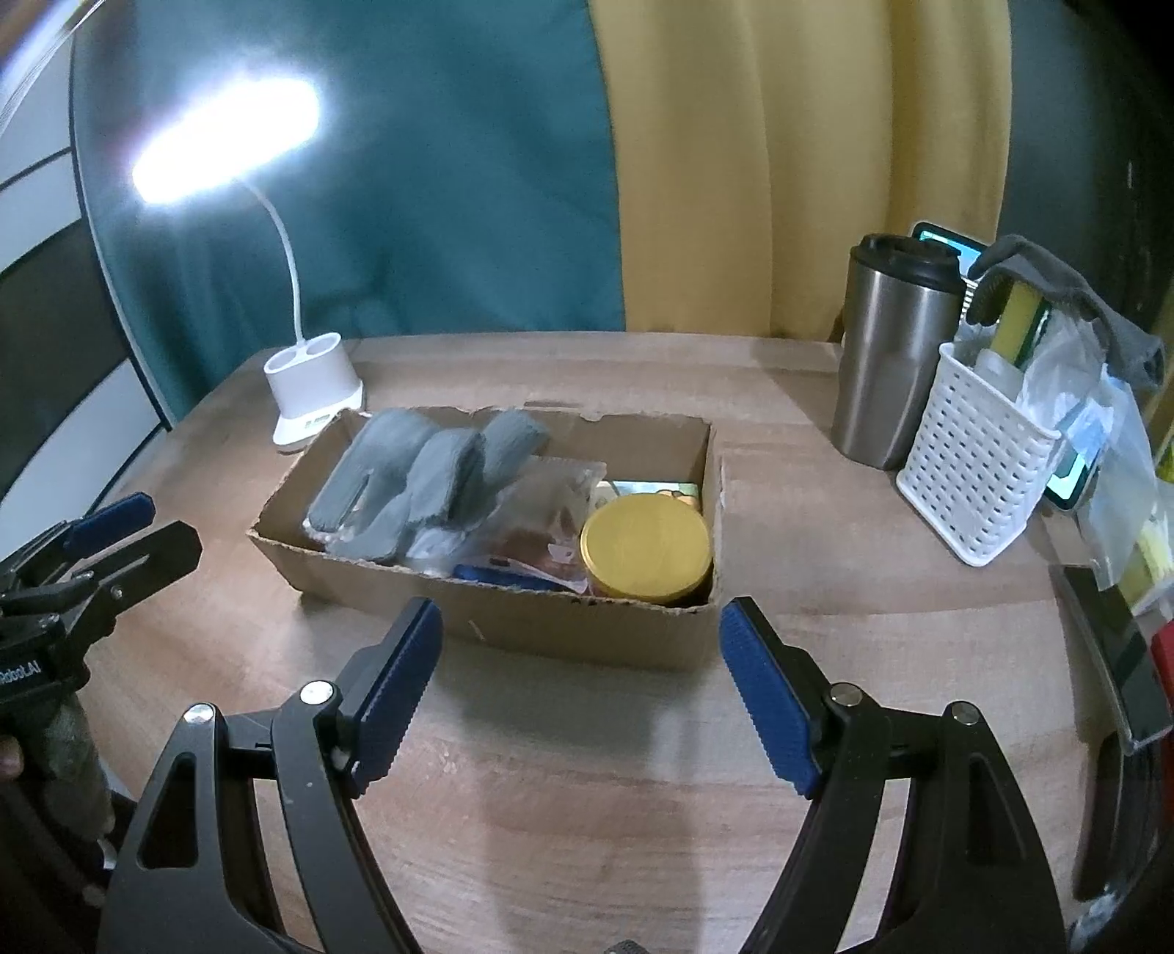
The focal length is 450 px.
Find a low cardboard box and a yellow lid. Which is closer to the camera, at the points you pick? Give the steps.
Low cardboard box: at (637, 445), depth ≈ 26.0 cm
Yellow lid: at (646, 548), depth ≈ 18.6 cm
Compare the depths: 18.6 < 26.0
Closer to the camera: yellow lid
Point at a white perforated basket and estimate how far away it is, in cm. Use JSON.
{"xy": [968, 475], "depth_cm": 20.4}
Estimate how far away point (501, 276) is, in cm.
46.4
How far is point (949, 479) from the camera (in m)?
0.222
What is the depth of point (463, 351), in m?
0.494
